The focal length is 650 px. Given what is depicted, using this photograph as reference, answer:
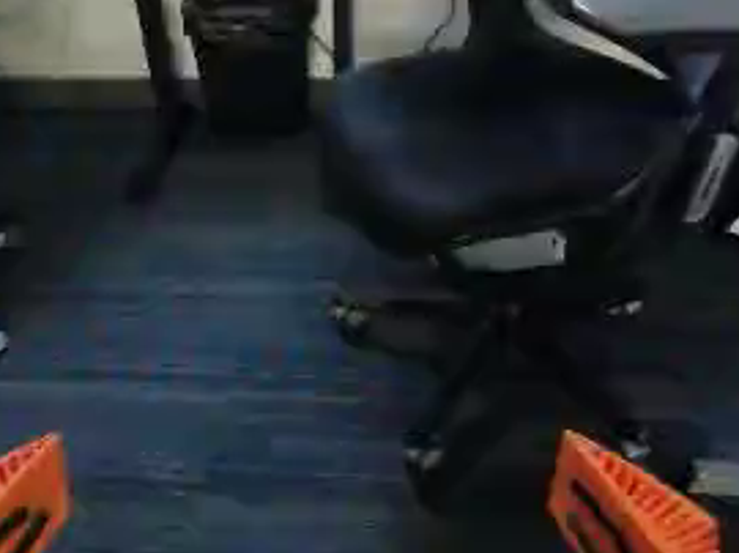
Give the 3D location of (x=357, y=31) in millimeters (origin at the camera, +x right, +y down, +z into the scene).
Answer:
(-46, -737, 2009)

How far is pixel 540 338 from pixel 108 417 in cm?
83.4

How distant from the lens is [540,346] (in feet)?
4.076

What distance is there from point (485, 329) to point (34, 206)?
1.290 m

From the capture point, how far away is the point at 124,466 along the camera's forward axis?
1121 mm

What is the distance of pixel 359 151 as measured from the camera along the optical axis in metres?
0.931

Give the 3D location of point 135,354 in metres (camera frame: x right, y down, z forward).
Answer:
(-0.497, 0.166, 1.325)

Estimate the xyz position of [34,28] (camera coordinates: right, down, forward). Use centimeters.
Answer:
(-109.3, -80.6, 203.7)

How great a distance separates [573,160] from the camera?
0.888 meters

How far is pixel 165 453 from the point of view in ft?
3.763

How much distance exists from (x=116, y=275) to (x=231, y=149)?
0.628m

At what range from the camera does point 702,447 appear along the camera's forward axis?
47.37 inches

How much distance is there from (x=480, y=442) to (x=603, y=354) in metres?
0.354

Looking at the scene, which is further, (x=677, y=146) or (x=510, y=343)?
(x=510, y=343)

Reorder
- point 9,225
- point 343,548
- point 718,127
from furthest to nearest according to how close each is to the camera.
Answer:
point 9,225
point 343,548
point 718,127

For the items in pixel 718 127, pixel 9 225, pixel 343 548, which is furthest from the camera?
pixel 9 225

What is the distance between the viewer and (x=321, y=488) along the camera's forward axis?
3.633 ft

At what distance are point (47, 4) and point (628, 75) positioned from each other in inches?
69.85

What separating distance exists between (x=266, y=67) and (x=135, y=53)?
0.526 m

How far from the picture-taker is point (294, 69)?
1932mm

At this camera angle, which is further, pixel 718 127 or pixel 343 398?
pixel 343 398

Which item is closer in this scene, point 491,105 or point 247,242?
point 491,105

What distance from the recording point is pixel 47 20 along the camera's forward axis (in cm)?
202.1
